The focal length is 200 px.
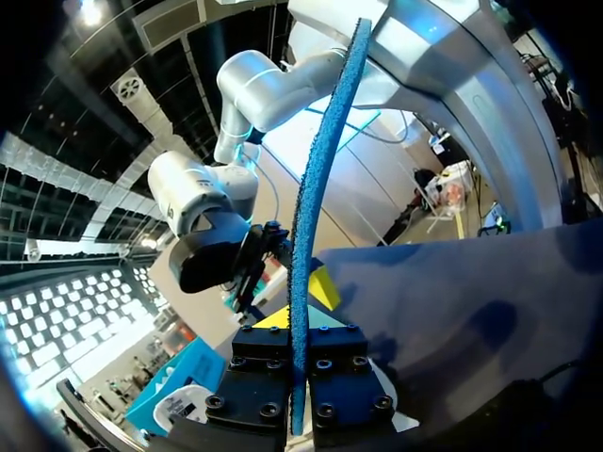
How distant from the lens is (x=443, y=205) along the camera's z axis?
5.714 feet

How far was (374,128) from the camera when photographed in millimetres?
2331

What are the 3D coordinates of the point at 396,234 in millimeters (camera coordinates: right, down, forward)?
(1190, 42, 2271)

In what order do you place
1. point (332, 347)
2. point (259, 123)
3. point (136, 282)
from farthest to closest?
point (136, 282) → point (259, 123) → point (332, 347)

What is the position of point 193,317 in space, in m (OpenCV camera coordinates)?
(-1.405, 1.152, 2.180)

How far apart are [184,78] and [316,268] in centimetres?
468.1

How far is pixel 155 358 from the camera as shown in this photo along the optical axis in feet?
10.128

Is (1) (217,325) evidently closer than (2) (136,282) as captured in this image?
Yes

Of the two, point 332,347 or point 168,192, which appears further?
point 168,192

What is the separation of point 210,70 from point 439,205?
4.619 metres

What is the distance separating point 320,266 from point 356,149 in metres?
2.464

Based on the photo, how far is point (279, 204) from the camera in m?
2.121

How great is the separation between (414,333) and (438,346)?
0.048 meters

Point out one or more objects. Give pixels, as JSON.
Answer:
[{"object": "insole", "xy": [317, 208]}]

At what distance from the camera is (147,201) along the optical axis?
14.545ft

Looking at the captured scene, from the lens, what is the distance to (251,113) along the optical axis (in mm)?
329

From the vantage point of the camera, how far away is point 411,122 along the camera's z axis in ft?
6.786

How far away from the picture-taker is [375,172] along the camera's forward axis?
7.646 feet
